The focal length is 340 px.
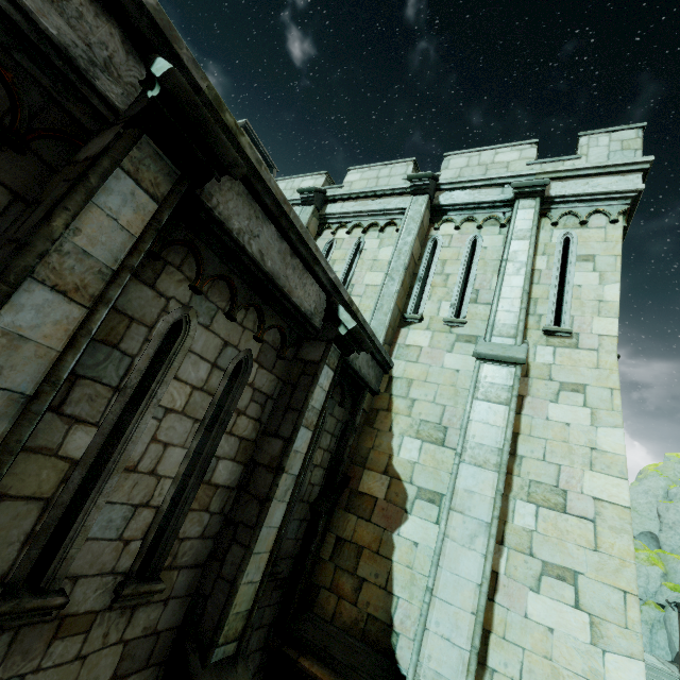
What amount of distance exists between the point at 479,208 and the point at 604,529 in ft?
23.4

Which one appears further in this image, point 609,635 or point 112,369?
point 609,635

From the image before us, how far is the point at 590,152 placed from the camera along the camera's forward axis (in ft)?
26.1

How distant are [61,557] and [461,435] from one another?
5.27m

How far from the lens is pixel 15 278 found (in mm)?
1887

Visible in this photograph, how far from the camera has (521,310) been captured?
6.72m

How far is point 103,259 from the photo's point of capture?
2.28 meters

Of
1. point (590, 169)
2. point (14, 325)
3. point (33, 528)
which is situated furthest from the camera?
point (590, 169)

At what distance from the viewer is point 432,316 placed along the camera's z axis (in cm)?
786

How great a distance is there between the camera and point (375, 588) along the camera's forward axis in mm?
5508

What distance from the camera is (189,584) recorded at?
12.6ft

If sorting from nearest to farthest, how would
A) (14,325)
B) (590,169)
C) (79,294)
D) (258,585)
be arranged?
1. (14,325)
2. (79,294)
3. (258,585)
4. (590,169)

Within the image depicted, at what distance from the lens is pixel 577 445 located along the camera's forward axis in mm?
5520

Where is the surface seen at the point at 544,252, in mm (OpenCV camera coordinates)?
(4505, -1931, 7488)

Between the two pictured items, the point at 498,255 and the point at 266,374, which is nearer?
the point at 266,374

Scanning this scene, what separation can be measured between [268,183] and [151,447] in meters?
2.91

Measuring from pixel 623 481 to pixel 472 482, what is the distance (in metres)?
2.16

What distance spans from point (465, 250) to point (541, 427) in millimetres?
4459

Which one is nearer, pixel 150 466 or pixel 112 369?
pixel 112 369

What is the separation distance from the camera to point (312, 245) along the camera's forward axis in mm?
4445

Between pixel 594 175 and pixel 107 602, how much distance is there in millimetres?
10823

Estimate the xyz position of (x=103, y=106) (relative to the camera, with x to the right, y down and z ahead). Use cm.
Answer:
(-169, -167, 243)

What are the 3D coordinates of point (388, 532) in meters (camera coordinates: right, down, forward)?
(0.83, 3.33, 5.86)
